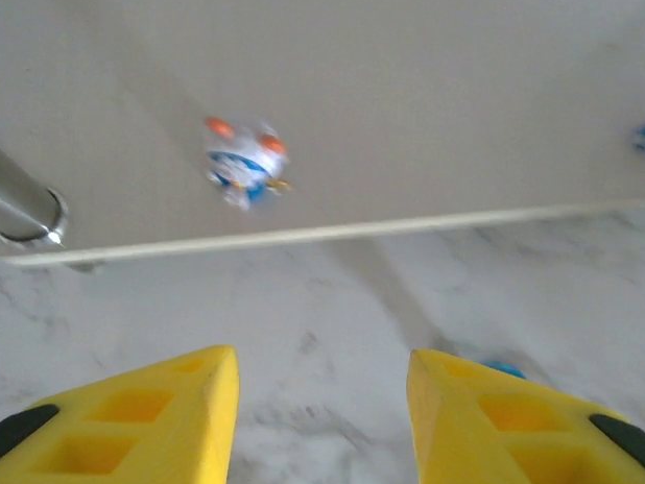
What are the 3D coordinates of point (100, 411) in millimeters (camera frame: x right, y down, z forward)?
(-36, 27, 65)

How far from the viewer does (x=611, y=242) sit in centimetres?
31.2

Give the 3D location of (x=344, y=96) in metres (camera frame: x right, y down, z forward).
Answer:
(0.013, -0.082, 0.231)

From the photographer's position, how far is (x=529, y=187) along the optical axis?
0.769ft

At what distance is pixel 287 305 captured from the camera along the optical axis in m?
0.256

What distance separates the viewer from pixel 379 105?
23.3 cm

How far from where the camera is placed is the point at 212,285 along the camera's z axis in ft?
0.824

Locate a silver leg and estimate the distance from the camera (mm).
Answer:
[25, 208], 160 mm

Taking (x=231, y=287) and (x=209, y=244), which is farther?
(x=231, y=287)

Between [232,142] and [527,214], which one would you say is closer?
[232,142]

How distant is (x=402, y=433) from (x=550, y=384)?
4.28 inches

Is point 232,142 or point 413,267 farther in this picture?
point 413,267

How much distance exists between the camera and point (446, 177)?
0.226m

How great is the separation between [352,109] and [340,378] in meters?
0.159

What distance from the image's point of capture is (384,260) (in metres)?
0.276

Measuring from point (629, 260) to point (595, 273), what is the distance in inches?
1.39

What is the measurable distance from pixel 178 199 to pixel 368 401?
0.160m

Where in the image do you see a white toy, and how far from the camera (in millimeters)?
[244, 161], 166 millimeters

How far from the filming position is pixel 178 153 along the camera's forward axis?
204mm
